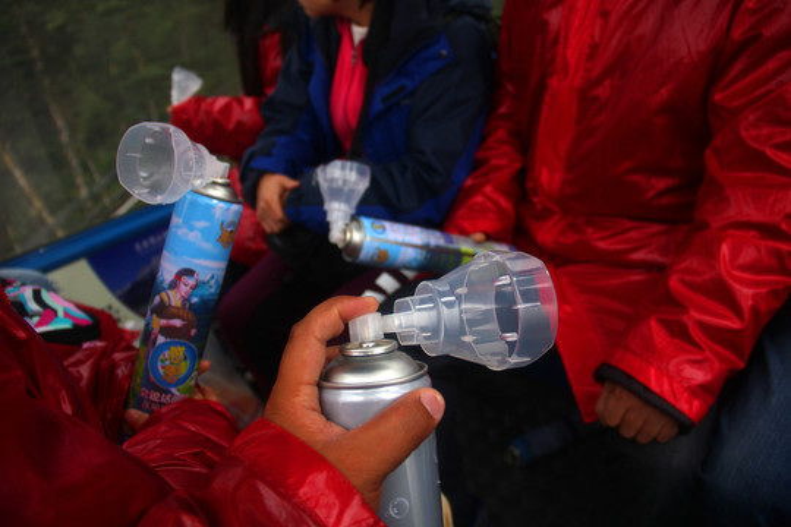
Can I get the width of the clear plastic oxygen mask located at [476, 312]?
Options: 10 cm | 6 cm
6 cm
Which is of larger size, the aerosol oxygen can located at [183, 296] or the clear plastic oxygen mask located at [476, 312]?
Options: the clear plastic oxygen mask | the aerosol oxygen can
the aerosol oxygen can
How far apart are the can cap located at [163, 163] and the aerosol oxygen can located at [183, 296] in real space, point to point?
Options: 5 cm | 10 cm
10 cm
